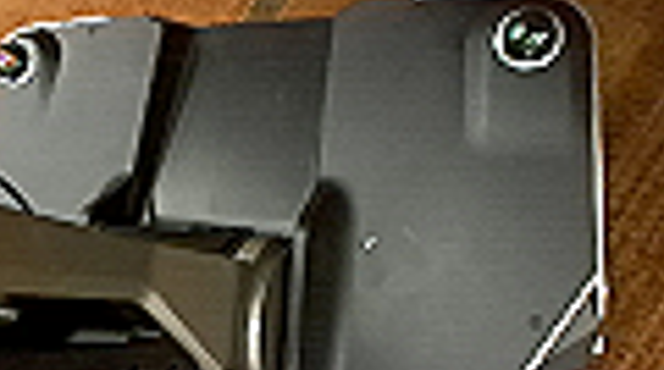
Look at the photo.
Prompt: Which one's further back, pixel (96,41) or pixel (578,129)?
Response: Pixel (96,41), it's more distant.

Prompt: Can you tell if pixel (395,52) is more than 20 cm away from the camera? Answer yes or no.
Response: Yes.

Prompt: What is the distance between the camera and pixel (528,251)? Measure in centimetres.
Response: Somewhere near 38.4 cm.

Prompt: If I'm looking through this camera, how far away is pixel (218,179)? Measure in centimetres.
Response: That's 48.8 cm.

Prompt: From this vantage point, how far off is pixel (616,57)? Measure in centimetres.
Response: Pixel (616,57) sits about 65.7 cm away.

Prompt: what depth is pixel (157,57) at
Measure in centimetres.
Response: About 53.0 cm from the camera.

